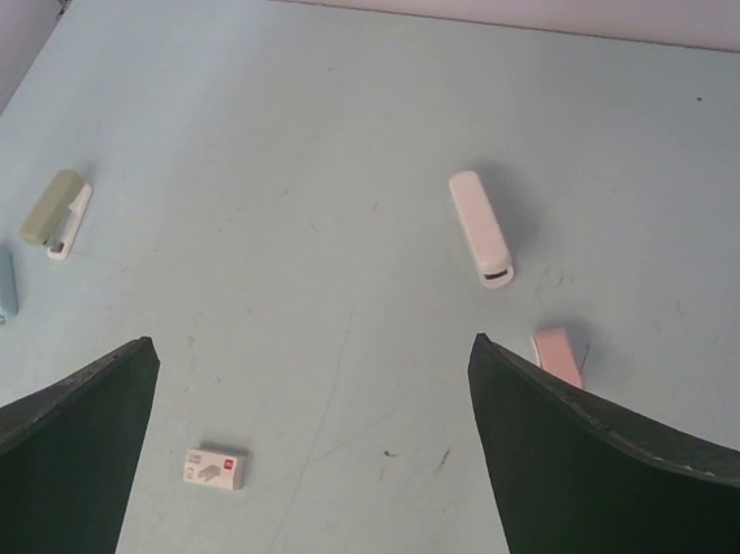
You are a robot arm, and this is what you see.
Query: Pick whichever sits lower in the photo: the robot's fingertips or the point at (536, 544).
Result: the point at (536, 544)
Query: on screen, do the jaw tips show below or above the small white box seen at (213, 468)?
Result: above
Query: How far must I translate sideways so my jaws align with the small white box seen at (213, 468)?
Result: 95 mm left
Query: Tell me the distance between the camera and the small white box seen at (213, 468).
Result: 529 mm
